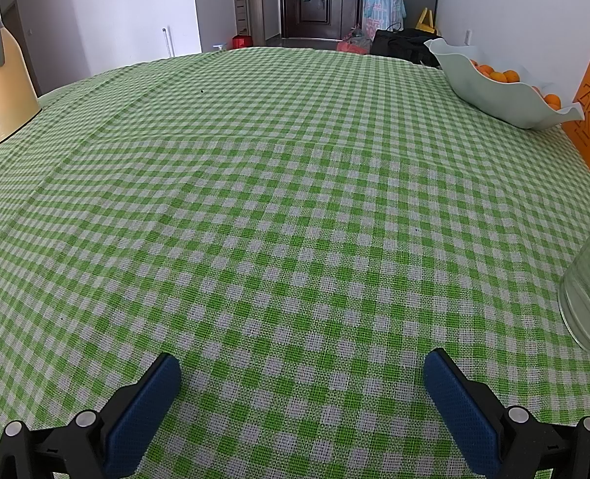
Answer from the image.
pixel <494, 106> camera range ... 0.235 metres
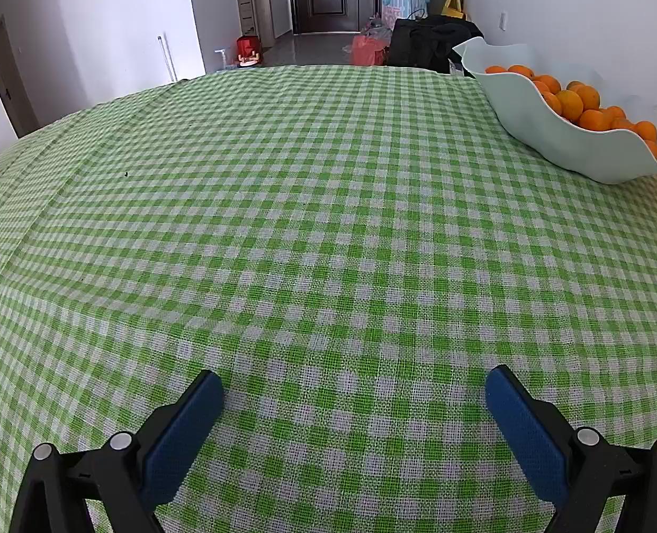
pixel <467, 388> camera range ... 0.105 metres
